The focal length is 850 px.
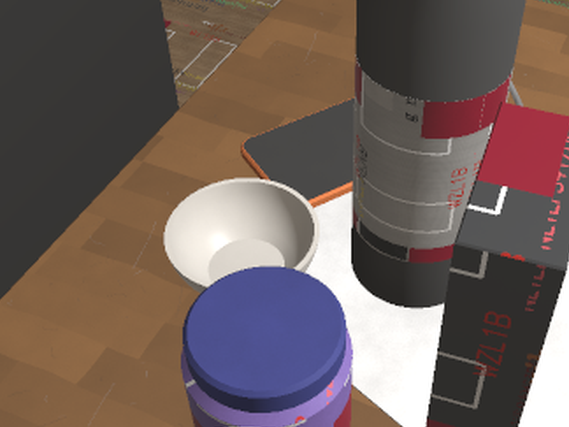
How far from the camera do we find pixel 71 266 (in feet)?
1.704

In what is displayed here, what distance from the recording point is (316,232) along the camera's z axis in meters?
0.480

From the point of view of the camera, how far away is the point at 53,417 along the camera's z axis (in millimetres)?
448

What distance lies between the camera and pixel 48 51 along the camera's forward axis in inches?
31.51

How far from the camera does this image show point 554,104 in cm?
61.0

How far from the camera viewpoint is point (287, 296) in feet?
1.179

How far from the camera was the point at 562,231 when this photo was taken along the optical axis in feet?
0.918

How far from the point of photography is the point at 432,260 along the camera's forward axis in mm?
454

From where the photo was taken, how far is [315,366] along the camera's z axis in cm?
33.4
